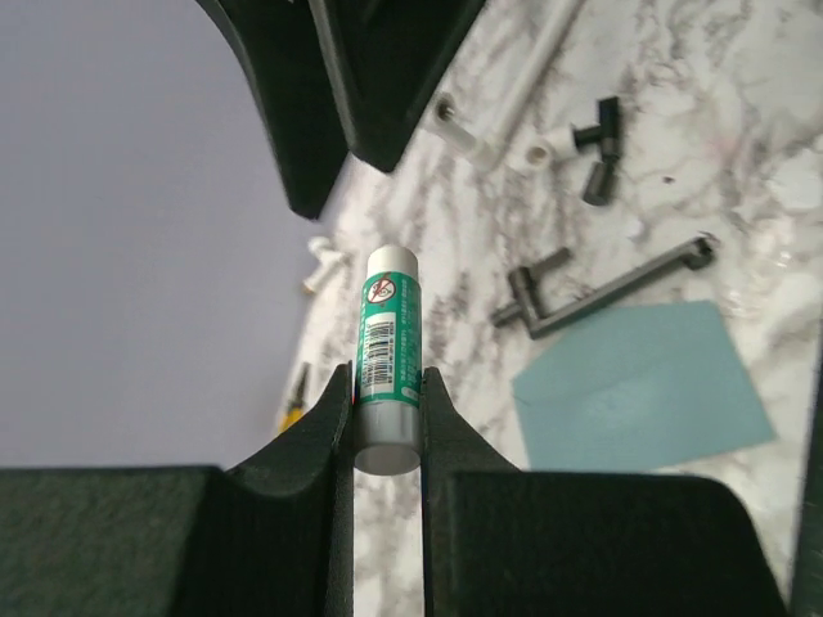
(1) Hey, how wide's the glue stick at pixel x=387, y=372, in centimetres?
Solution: 1.8
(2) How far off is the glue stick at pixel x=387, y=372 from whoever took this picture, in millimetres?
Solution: 136
